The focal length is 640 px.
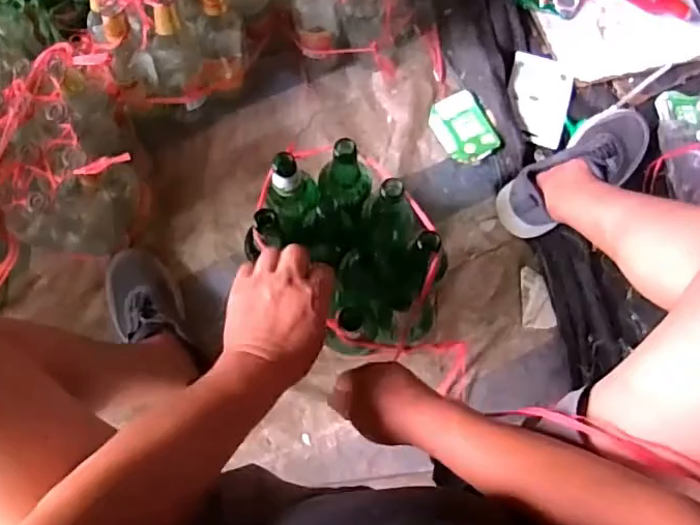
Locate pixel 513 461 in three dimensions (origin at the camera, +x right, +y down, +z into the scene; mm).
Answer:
(121, 142, 438)

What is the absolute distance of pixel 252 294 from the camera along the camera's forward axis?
1.814 feet

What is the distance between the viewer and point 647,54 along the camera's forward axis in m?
0.96

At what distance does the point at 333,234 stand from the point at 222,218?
225mm

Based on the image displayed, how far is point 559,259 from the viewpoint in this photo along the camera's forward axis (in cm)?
91.6

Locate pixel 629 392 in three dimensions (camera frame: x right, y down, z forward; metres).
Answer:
(0.229, 0.102, 0.478)

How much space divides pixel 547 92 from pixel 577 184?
0.25 meters

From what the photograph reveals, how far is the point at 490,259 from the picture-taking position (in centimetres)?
91.7

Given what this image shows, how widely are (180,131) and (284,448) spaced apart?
0.50m

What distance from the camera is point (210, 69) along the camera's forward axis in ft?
2.95

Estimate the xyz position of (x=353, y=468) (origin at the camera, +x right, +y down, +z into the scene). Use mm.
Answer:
(7, 286, 856)

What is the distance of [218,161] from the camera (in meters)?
0.94

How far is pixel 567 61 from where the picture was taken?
97.2 centimetres

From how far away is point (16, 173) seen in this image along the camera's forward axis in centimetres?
69.9

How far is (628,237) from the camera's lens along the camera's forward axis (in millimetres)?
639
